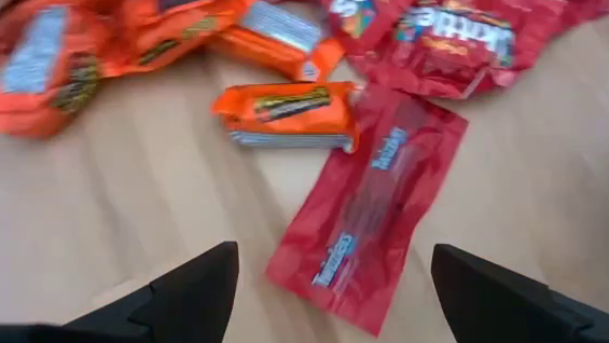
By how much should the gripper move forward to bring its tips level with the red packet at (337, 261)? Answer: 3.6 centimetres or so.
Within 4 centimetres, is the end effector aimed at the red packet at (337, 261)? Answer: yes
